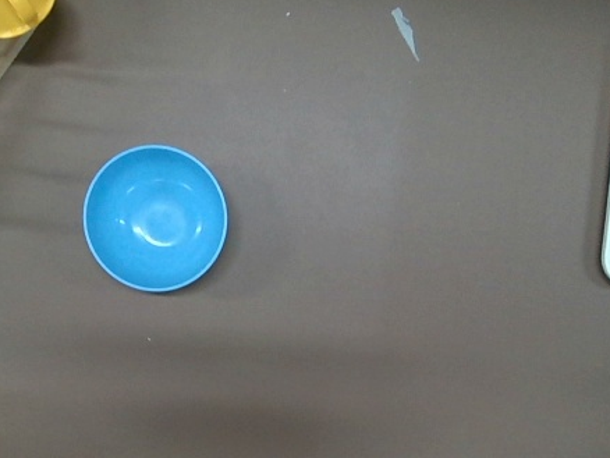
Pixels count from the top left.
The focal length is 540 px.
**In which direction, right or left, would the blue bowl @ (156,219) travel across the frame if it were brought toward the middle?
A. left B. right**
B

**To push the blue bowl @ (156,219) off the nearer of the photo's left and right edges, which side of it do I poke, right or left?
A. right B. left**
A

